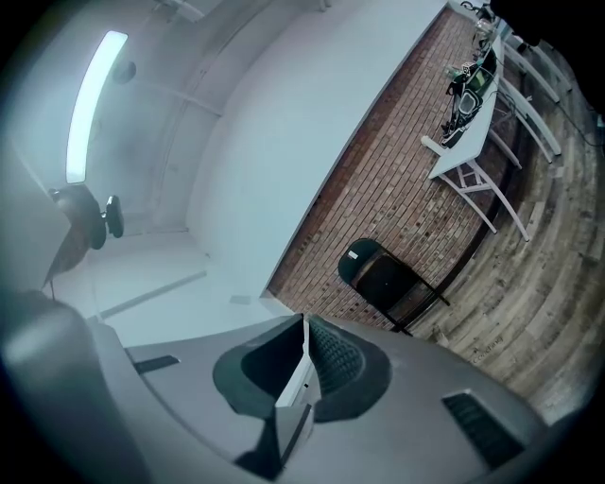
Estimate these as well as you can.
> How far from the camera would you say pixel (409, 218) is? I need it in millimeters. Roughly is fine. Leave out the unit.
952
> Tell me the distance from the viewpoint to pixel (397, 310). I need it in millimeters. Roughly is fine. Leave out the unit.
1080
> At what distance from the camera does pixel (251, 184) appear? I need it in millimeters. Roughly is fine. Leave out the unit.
1242
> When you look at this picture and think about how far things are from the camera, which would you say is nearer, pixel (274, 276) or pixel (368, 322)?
pixel (368, 322)
